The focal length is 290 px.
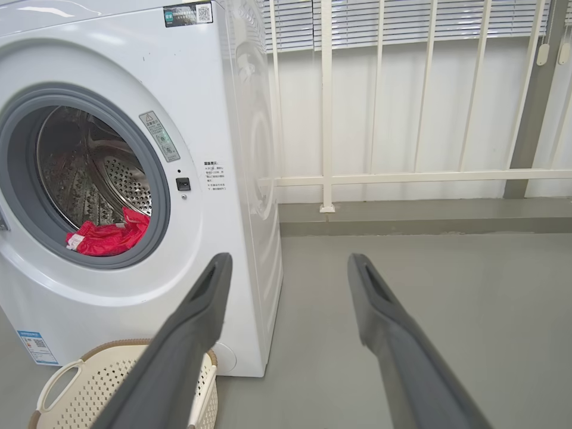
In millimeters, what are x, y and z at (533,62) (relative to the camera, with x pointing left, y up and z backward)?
(-879, 541, -1009)

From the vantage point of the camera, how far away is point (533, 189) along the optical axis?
124.6 centimetres

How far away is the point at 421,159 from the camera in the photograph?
1232 millimetres

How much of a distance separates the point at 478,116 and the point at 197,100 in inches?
46.04

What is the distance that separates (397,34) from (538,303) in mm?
967

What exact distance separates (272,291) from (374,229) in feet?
2.021

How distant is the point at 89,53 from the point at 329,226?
956 millimetres

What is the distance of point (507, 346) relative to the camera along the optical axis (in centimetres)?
65.0

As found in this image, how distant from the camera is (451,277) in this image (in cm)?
90.2

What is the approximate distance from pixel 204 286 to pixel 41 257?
660mm

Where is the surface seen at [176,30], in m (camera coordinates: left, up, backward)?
(0.145, 0.243, -0.371)

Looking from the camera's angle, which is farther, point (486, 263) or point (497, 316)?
point (486, 263)

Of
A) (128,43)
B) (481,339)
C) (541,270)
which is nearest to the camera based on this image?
(128,43)

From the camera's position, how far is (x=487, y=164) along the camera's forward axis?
1.208 m

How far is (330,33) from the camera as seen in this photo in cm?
102.2

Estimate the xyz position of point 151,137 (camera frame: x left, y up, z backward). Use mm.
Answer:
(210, 120, -445)

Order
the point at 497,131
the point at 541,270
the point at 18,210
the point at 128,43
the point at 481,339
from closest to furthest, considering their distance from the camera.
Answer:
the point at 128,43, the point at 18,210, the point at 481,339, the point at 541,270, the point at 497,131

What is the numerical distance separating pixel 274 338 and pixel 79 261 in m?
0.465

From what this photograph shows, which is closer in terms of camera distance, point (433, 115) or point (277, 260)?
point (277, 260)

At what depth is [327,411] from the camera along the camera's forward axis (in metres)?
0.547

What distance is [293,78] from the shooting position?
1.134 meters

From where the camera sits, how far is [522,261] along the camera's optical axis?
0.943 metres

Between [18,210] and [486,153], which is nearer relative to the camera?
[18,210]
